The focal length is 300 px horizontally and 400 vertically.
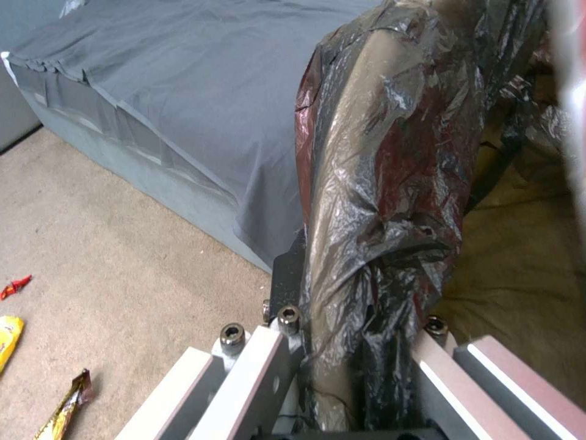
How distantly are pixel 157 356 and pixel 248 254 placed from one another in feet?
0.782

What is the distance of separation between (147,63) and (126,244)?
361mm

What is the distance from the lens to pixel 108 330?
64.7 centimetres

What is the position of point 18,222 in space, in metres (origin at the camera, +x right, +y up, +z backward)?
(-0.883, 0.004, -0.940)

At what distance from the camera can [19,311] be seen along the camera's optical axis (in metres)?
0.725

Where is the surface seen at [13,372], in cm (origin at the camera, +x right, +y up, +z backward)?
(-60.0, -23.8, -63.1)

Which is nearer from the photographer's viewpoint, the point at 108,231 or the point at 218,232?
the point at 218,232

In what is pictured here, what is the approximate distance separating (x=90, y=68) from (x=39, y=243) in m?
0.450

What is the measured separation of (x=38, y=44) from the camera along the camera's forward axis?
941 millimetres

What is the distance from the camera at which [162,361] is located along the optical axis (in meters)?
0.584

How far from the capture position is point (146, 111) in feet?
1.760

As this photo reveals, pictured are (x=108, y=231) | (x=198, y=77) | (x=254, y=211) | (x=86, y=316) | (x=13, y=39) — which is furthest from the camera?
(x=13, y=39)

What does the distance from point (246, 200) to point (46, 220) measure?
85.5 centimetres

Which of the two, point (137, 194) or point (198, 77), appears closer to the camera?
point (198, 77)

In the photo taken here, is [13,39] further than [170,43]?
Yes

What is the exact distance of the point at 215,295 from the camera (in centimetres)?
65.1

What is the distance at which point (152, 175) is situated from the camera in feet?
2.417

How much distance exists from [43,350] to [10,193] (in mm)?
673

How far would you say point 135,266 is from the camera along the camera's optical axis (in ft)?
2.438

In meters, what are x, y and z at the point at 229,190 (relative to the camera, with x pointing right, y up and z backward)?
(-0.104, 0.040, -0.481)

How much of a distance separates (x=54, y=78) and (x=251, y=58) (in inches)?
23.25

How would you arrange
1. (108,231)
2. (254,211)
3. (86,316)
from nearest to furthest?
(254,211), (86,316), (108,231)

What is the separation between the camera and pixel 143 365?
58.7 cm
